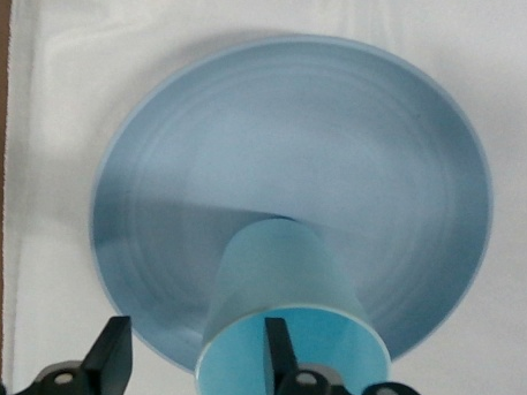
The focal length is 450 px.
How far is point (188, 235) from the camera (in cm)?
24.3
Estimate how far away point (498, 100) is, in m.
0.218
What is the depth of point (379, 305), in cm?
25.3
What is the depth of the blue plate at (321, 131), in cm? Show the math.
Physical size ≈ 19.7 cm
Edges: (92, 212), (489, 187)
Size in the image = √((489 - 92)² + (212 - 187)²) = 398 px
Depth = focal length · physical size / size in the image = 450 · 19.7 / 398 = 22.3 cm
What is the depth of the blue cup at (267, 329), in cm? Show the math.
Physical size ≈ 7.2 cm
Edges: (195, 370), (350, 284)
Size in the image = √((350 - 195)² + (370 - 284)²) = 177 px
Depth = focal length · physical size / size in the image = 450 · 7.2 / 177 = 18.3 cm
